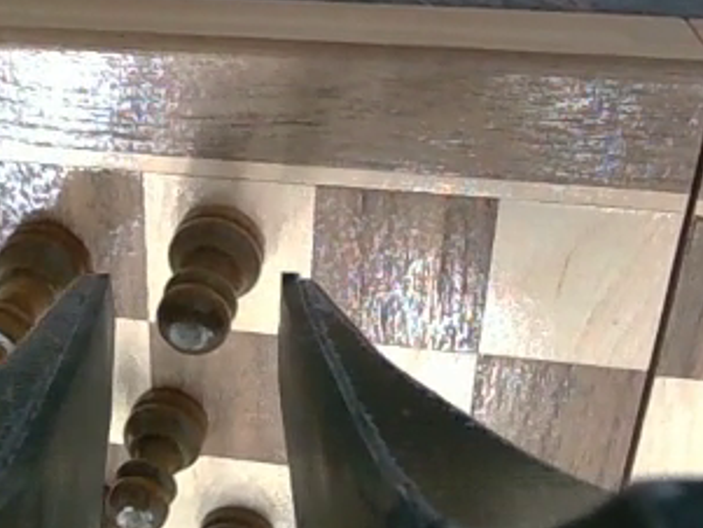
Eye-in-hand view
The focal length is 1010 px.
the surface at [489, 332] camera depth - 180 mm
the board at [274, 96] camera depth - 159 mm
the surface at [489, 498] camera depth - 74 mm
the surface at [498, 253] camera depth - 172 mm
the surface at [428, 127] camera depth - 161 mm
